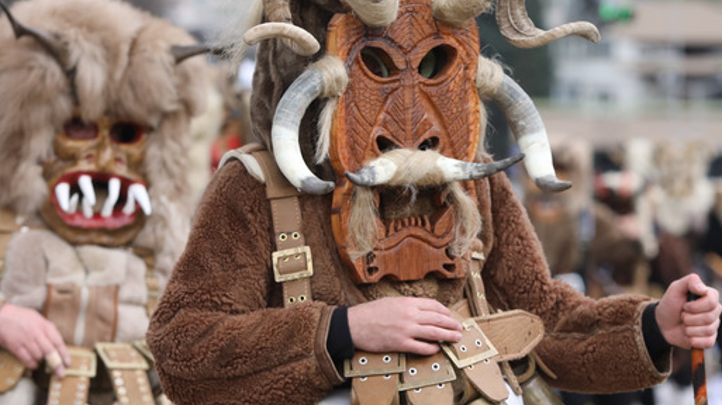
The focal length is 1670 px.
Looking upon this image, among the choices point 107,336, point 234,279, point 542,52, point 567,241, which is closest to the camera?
point 234,279

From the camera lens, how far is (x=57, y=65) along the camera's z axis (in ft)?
16.2

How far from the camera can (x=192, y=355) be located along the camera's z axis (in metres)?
3.53

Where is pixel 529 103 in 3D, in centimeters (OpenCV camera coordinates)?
(38, -22, 375)

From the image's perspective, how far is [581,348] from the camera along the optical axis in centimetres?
378

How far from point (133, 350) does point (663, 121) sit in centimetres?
5469

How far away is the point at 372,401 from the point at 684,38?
212ft

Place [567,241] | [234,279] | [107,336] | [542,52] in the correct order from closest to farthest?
[234,279] → [107,336] → [567,241] → [542,52]

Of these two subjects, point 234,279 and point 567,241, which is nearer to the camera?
point 234,279

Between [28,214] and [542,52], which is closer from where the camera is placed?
[28,214]

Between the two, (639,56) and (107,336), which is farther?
(639,56)

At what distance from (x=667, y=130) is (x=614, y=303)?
54.8 m

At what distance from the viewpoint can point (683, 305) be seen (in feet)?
11.8

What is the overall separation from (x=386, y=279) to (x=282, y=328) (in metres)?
0.28

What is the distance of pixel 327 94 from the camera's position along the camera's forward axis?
11.5ft

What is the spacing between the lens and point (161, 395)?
16.1 ft

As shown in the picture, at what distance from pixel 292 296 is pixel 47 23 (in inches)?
71.6

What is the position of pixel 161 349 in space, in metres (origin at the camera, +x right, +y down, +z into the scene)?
(-0.42, 0.31, 3.59)

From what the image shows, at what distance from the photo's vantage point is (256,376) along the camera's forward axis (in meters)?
3.49

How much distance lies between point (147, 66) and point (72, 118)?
0.27 meters

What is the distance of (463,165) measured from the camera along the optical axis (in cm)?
353

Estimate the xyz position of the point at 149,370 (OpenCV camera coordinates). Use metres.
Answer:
(-0.61, 0.49, 4.92)

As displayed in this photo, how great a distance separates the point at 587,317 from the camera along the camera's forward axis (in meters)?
3.80
